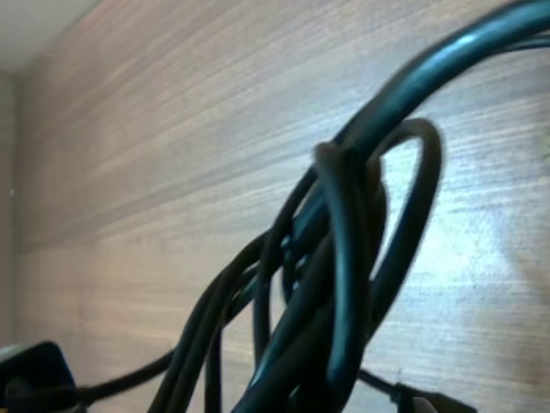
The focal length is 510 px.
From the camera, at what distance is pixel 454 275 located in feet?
0.856

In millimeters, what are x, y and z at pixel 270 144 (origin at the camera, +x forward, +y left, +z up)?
(385, 2, 45)

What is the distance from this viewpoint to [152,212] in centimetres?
51.9

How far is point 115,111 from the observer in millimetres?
590

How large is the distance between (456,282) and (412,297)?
0.030 meters

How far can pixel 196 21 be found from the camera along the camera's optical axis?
1.550ft

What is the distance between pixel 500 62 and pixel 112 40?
18.52 inches

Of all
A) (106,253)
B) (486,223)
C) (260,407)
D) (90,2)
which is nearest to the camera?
(260,407)

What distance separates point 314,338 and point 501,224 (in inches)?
7.37

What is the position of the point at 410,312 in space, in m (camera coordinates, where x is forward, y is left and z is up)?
(0.281, -0.077, -0.061)

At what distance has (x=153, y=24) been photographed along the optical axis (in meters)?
0.534

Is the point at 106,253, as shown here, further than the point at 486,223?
Yes

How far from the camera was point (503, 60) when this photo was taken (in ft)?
0.809

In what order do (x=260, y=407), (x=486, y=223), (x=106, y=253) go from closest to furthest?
(x=260, y=407) → (x=486, y=223) → (x=106, y=253)

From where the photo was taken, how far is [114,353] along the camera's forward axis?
0.570 m

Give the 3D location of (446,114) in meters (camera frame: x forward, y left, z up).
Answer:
(0.271, -0.094, 0.050)

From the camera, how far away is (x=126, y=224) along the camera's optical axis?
22.04 inches

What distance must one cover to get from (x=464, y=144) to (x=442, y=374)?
0.409ft

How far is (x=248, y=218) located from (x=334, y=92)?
12.1cm

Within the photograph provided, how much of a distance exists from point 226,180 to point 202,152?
0.145 feet

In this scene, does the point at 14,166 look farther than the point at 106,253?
Yes

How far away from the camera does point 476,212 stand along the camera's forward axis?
0.829ft

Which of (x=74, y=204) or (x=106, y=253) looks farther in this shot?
(x=74, y=204)
